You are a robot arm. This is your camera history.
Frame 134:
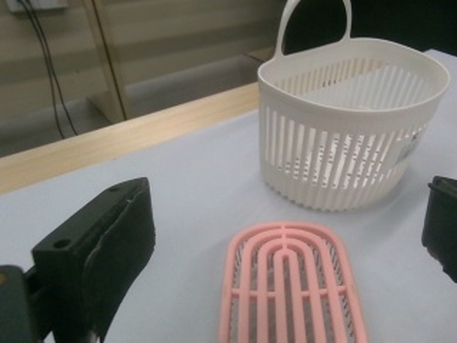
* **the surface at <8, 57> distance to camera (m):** 1.13
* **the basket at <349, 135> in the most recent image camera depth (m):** 0.20
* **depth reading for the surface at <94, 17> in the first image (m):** 1.23
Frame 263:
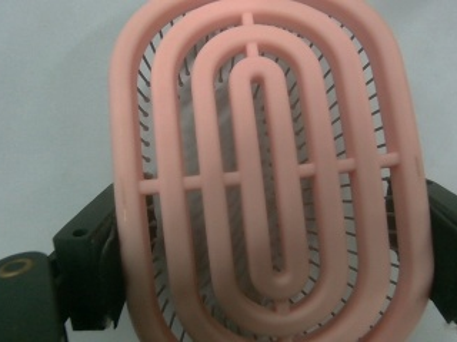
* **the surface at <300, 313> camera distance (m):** 0.07
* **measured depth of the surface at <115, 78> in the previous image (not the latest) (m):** 1.39
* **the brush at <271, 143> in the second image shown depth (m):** 0.07
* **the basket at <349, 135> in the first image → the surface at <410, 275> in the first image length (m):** 0.11
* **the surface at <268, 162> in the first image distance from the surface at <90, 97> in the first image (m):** 1.34
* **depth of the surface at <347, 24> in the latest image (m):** 0.07
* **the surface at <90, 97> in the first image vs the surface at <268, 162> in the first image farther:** surface at <90, 97> in the first image
